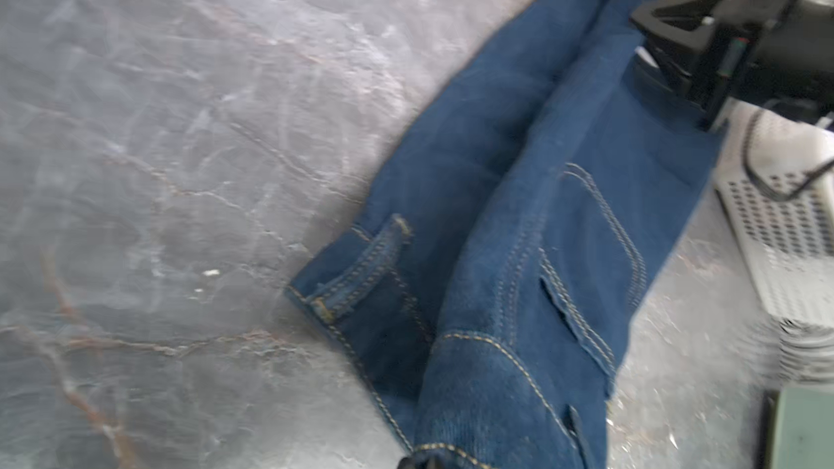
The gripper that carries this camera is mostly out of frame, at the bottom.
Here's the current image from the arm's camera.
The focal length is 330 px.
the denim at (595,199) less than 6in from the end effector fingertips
No
